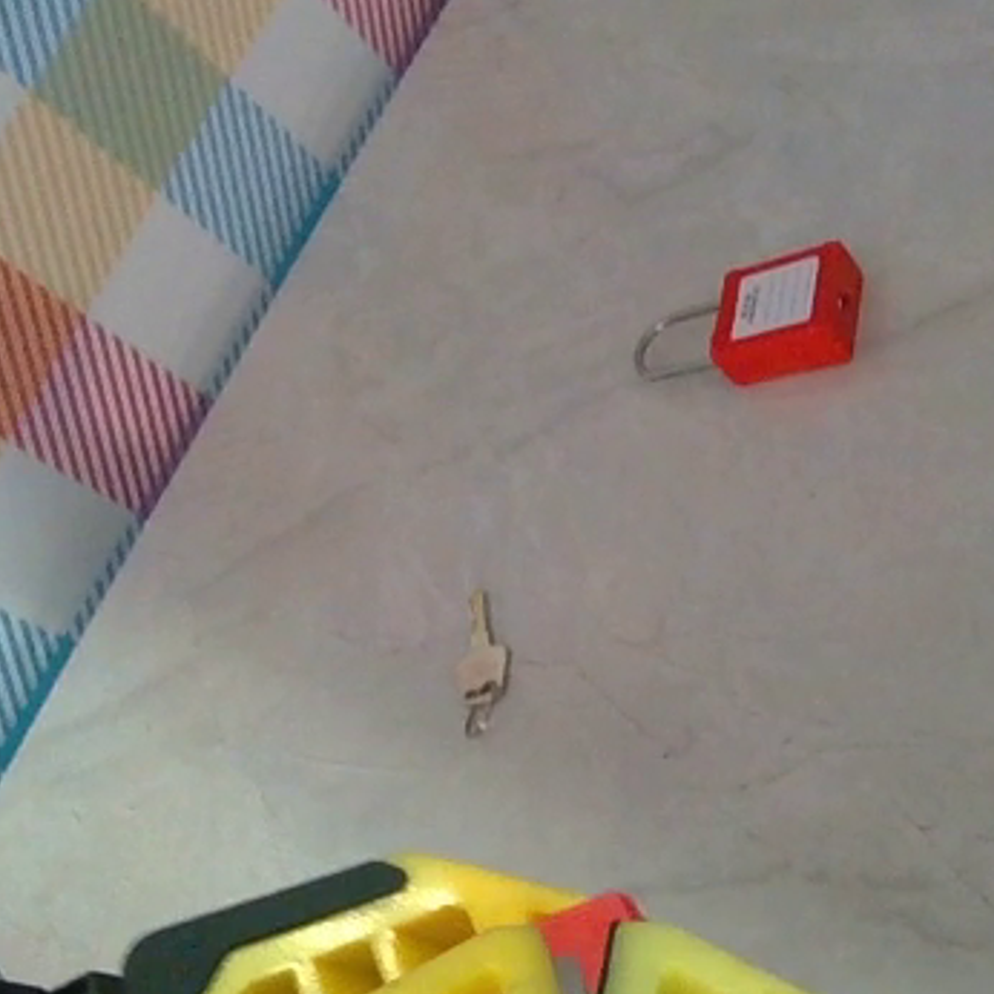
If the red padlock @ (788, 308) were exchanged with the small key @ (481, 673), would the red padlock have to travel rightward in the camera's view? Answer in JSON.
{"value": "no"}

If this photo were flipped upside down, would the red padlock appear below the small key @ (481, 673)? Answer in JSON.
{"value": "yes"}

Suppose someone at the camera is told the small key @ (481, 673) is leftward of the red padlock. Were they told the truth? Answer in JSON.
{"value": "yes"}

